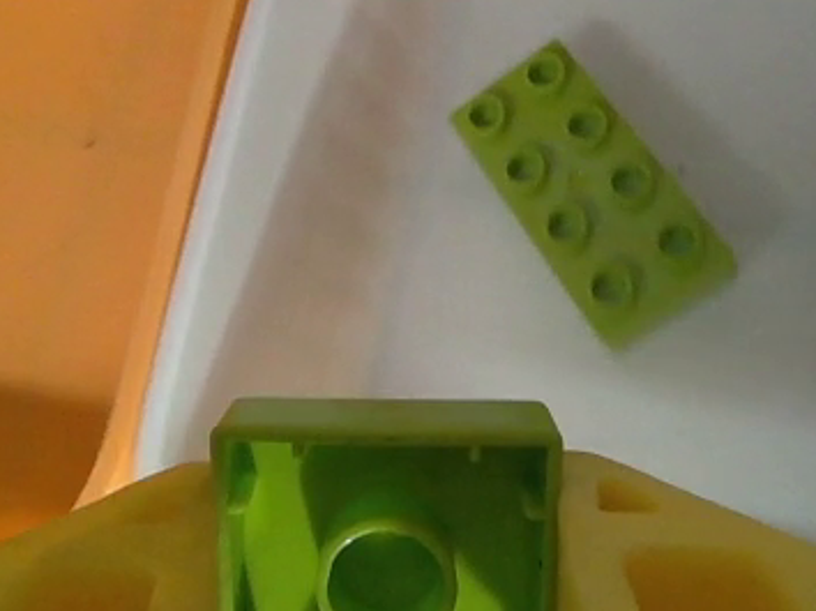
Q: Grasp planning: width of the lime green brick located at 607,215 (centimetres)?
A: About 3.1 centimetres.
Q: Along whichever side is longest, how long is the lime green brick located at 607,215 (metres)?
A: My estimate is 0.064 metres.
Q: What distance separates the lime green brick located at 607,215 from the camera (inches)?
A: Looks like 7.5 inches.
